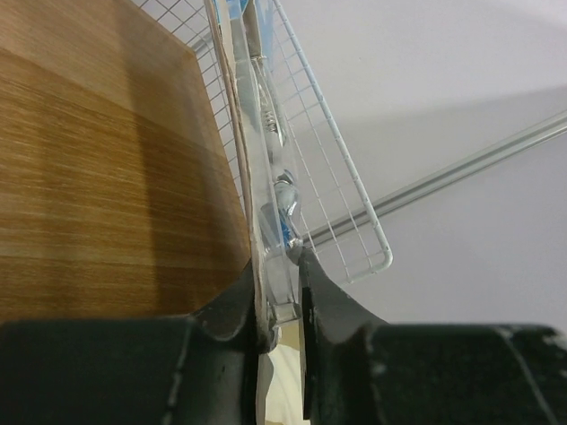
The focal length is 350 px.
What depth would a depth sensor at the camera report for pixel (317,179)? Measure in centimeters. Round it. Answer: 61
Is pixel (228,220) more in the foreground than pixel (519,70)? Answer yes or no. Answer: Yes
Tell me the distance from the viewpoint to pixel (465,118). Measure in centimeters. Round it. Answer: 57
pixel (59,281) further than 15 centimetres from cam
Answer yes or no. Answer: No
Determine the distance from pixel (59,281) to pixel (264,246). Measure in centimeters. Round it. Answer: 6
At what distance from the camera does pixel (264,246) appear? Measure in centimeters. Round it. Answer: 10
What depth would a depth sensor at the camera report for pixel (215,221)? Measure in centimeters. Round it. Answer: 18
